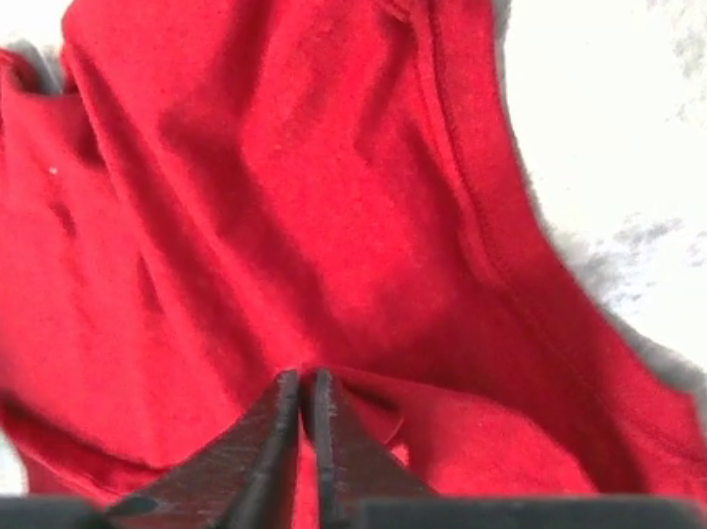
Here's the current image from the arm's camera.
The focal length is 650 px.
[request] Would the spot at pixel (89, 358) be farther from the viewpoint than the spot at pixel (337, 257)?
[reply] Yep.
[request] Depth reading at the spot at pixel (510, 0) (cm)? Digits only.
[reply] 19.4
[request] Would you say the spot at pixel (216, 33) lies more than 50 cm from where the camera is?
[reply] Nope.
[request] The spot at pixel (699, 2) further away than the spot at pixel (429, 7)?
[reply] Nope.
